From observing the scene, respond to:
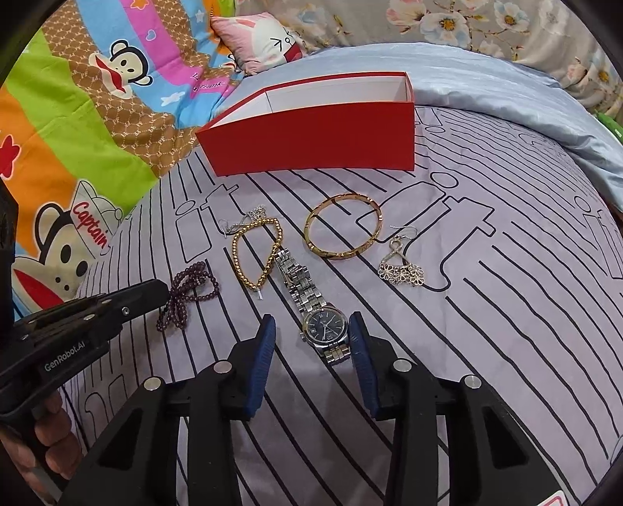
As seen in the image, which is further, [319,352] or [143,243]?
[143,243]

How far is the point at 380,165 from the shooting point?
0.660ft

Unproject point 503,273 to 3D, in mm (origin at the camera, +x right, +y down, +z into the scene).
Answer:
(121, 7, 118)

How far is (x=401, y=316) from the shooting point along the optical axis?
0.12 meters

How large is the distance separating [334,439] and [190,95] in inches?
27.60

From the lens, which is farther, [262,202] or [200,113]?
[200,113]

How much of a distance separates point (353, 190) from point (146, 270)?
21.0cm

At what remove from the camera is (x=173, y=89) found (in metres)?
0.43

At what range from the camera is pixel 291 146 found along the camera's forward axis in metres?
0.21

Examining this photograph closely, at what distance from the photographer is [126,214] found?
0.30 meters

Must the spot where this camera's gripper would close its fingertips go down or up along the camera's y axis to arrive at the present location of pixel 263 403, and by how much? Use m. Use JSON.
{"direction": "down", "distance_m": 0.039}

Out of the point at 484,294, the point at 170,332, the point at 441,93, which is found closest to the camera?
the point at 484,294

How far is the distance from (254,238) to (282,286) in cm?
5.4

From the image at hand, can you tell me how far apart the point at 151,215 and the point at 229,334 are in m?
0.23

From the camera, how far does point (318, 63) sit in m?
0.57

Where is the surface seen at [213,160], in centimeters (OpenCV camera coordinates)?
(-11.6, -11.9, 24.9)

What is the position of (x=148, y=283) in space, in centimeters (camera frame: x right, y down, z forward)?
(-11.0, 1.5, 13.5)

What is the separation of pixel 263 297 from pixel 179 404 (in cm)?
9.4

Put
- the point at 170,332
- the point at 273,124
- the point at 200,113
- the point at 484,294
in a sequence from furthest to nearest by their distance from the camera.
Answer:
the point at 200,113
the point at 273,124
the point at 170,332
the point at 484,294

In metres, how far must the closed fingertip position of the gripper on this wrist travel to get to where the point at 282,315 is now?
0.02

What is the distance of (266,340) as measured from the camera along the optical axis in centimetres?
10.0

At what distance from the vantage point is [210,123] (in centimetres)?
23.9

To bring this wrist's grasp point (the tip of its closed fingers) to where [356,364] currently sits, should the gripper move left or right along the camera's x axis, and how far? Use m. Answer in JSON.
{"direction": "right", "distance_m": 0.018}

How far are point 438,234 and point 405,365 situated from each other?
0.349ft

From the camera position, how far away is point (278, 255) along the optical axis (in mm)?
166

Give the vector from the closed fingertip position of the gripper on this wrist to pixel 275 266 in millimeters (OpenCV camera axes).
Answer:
(-27, -34, 36)

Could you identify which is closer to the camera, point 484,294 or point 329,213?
point 484,294
